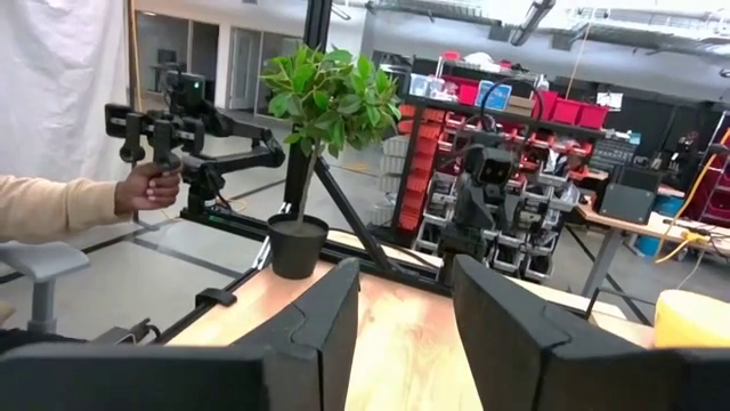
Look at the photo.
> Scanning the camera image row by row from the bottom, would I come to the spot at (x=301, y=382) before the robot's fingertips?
Yes.
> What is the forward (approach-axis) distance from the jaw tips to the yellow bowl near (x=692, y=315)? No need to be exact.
About 22 cm along the axis.
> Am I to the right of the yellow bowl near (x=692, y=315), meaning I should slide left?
No
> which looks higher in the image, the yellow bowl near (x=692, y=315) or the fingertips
The fingertips are higher in the image.
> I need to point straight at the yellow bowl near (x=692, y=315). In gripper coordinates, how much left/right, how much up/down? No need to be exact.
It's 33 cm to the right and 18 cm down.
